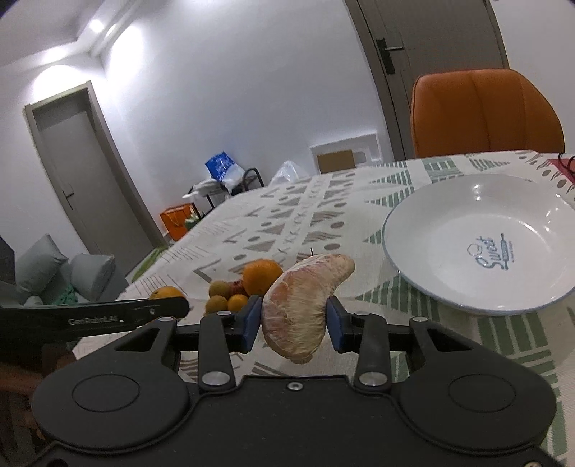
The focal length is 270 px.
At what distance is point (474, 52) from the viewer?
3.300 feet

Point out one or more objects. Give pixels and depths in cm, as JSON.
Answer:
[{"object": "white bowl", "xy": [424, 259], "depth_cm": 22.9}]

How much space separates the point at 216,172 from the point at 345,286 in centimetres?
183.6

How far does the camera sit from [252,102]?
1705 mm

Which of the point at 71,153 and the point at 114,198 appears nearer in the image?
the point at 71,153

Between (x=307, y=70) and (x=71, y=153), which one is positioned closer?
(x=307, y=70)

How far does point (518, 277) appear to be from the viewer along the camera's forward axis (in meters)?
0.166

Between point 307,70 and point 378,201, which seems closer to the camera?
point 378,201

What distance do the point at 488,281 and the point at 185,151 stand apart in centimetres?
238.4

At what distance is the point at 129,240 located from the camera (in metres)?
2.428

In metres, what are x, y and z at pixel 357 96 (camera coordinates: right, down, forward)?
(0.382, -0.869, 1.461)

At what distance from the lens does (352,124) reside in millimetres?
1577

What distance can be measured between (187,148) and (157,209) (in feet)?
2.990

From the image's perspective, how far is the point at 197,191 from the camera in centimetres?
203.8

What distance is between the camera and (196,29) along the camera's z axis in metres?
1.460

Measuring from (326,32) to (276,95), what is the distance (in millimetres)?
556

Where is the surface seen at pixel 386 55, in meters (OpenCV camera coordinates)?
(0.534, -1.066, 1.241)

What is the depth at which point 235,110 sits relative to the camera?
5.850ft
